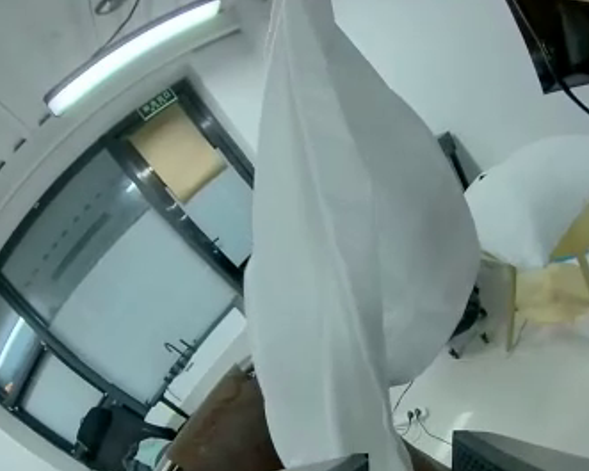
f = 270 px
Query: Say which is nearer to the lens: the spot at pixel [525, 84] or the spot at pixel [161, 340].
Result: the spot at pixel [525, 84]
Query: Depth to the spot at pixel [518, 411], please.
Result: 66.3 centimeters
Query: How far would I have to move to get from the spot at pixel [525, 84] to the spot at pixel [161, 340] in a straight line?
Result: 352.6 centimeters
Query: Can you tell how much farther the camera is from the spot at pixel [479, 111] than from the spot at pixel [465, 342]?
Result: 33.9 centimeters
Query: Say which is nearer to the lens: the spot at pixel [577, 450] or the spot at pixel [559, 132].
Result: the spot at pixel [577, 450]
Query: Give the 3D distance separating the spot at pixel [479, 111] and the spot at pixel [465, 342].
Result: 152.6 centimeters
